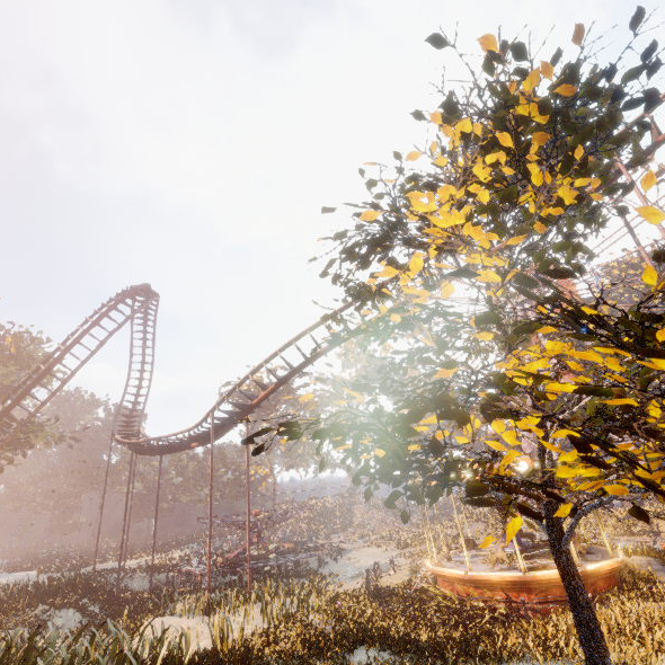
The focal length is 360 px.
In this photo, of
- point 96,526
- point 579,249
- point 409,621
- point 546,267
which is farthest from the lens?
point 96,526

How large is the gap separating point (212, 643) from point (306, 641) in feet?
10.1

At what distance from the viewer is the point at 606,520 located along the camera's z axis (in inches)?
1211

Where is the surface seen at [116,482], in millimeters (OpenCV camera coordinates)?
(-43390, 30222, 71116)

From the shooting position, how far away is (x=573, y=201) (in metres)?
3.58

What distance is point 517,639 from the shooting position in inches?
333

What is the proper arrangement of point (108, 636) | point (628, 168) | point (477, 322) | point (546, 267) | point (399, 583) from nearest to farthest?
point (477, 322) → point (546, 267) → point (108, 636) → point (628, 168) → point (399, 583)

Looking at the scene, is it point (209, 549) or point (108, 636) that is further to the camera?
point (209, 549)

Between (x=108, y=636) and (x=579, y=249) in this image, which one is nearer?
(x=579, y=249)

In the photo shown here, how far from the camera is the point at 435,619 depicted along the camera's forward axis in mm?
14923

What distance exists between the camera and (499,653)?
24.8 ft

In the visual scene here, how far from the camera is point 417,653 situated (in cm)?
879

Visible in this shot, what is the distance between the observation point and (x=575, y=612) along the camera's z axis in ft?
11.6

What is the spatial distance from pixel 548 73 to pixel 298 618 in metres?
15.1

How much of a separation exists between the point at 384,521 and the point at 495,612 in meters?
43.8

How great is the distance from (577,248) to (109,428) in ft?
292

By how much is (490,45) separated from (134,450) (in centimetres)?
3136

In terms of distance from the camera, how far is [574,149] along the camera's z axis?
371cm

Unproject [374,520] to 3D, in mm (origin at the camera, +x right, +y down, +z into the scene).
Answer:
(6228, 28004, 53977)

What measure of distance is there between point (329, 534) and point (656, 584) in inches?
1595

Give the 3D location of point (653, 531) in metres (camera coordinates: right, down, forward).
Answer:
(23.82, 14.82, 27.55)

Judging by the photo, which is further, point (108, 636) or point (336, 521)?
point (336, 521)

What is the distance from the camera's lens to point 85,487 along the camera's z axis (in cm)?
6811
